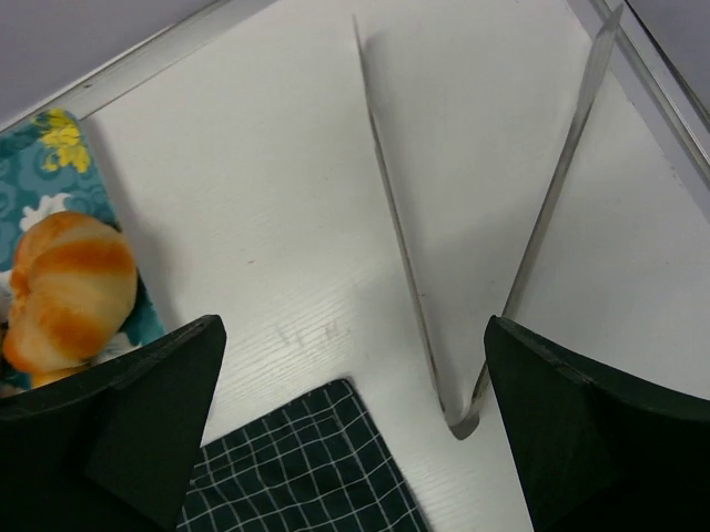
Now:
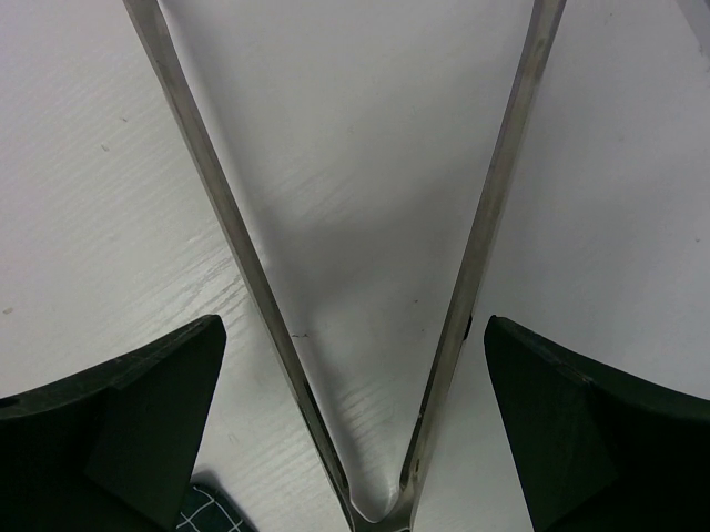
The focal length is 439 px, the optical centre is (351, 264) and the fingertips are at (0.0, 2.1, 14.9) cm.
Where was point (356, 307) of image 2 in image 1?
[457, 281]
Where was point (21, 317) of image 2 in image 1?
[258, 266]
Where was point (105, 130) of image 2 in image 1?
[328, 168]
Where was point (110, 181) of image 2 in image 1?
[325, 195]
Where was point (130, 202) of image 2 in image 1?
[334, 208]
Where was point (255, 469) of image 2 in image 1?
[380, 377]
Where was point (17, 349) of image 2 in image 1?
[251, 285]
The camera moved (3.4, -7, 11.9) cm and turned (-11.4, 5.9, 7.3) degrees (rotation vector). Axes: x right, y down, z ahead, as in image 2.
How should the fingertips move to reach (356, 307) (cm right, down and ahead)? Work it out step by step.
Match in image 1: (457, 281)
Lens distortion: small
Without the rotation = (457, 281) rotated by (11.4, -5.9, -7.3) degrees = (407, 183)
Parallax in y = 183 - 307 = -124 px
Pixels from centre = 183 - 264 = -81 px
Depth = (focal length * move down - pixels from centre * move ahead) / parallax = (439 * (-7) - (-81) * 11.9) / (-124) = (-3073 - (-963.9)) / (-124) = -2109.1 / (-124) = 17.0 cm
Right of the camera = (x - centre x) * depth / focal length = (356 - 351) * 17.0 / 439 = 0.2 cm
Down from the camera = (y - centre y) * depth / focal length = (307 - 264) * 17.0 / 439 = 1.7 cm
From the fingertips = (right, down, depth) - fingertips = (0.2, 1.7, 17.0) - (0.0, 2.1, 14.9) = (0.2, -0.4, 2.1) cm
Would the fingertips close on that exact spot? no
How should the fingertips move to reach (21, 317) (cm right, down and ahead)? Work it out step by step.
Match in image 1: (258, 266)
Lens distortion: small
Without the rotation = (258, 266) rotated by (11.4, -5.9, -7.3) degrees = (203, 192)
Parallax in x = 203 - 21 = 182 px
Pixels from centre = 203 - 351 = -148 px
Depth = (focal length * move right - pixels from centre * move ahead) / parallax = (439 * 3.4 - (-148) * 11.9) / 182 = (1492.6 - (-1761.2)) / 182 = 3253.8 / 182 = 17.9 cm
Right of the camera ≈ -13.7 cm
Down from the camera ≈ 2.2 cm
From the fingertips = (right, down, depth) - fingertips = (-13.7, 2.2, 17.9) - (0.0, 2.1, 14.9) = (-13.7, 0.1, 3.0) cm
Would the fingertips close on that exact spot? no
